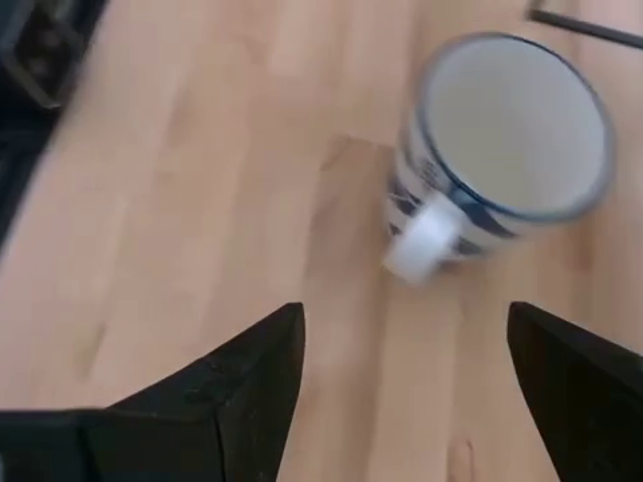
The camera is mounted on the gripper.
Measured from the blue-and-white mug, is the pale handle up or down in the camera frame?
down
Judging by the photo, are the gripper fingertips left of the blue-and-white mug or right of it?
left
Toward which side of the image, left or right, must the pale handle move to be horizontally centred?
left
